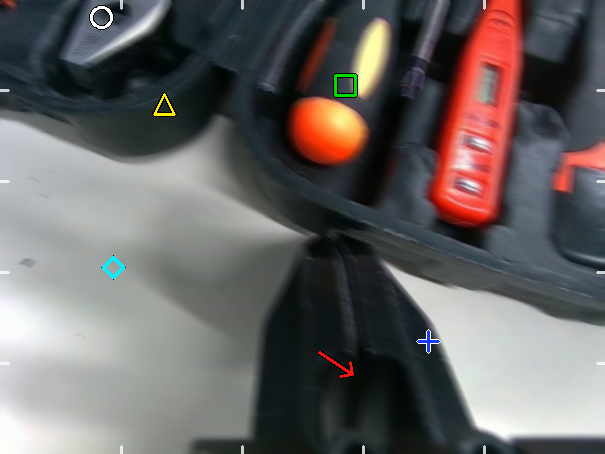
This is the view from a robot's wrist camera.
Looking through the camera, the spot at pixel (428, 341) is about 63 millimetres away.
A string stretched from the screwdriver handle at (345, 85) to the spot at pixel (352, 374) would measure 71 millimetres.
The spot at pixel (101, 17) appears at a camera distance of 100 millimetres.
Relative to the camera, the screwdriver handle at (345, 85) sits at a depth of 96 millimetres.
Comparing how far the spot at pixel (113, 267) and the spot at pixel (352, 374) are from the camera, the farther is the spot at pixel (113, 267).
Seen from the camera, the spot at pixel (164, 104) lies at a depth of 92 millimetres.
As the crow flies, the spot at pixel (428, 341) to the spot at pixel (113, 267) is 81 millimetres.
